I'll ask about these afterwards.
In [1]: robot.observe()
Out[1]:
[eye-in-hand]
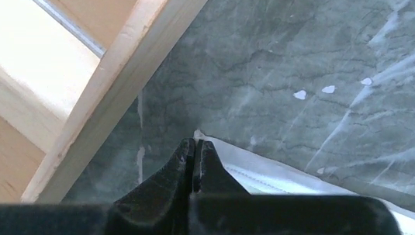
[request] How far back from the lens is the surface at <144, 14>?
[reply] approx. 8 centimeters
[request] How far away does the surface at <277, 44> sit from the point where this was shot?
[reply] approx. 13 centimeters
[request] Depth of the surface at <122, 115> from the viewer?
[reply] approx. 16 centimeters
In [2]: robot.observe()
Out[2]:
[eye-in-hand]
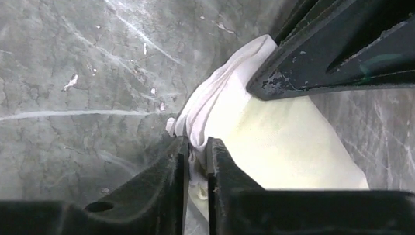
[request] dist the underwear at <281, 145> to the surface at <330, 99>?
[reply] approx. 6 centimeters
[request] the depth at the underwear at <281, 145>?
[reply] approx. 18 centimeters
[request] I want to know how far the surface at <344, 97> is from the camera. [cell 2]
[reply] approx. 22 centimeters
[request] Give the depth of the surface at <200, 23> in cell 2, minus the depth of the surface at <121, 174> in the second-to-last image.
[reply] -3 centimeters
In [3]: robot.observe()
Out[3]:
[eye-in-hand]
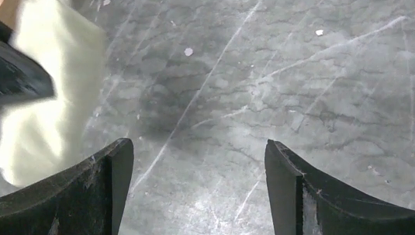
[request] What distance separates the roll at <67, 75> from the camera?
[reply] approx. 18 centimeters
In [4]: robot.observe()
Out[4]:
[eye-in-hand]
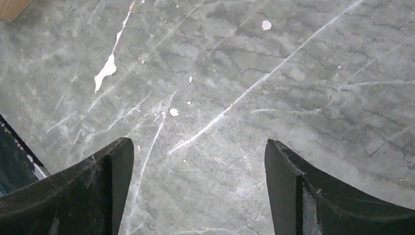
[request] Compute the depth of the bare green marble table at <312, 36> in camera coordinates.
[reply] approx. 21 centimeters
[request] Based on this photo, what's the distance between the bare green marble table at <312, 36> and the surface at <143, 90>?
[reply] approx. 14 centimeters
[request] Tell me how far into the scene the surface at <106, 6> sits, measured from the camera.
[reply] approx. 30 centimeters
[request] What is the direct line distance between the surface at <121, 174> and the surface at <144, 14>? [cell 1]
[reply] approx. 12 centimeters
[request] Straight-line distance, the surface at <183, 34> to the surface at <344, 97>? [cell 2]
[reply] approx. 13 centimeters
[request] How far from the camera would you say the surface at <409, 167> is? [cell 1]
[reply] approx. 13 centimeters
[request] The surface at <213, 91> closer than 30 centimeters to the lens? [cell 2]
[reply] yep
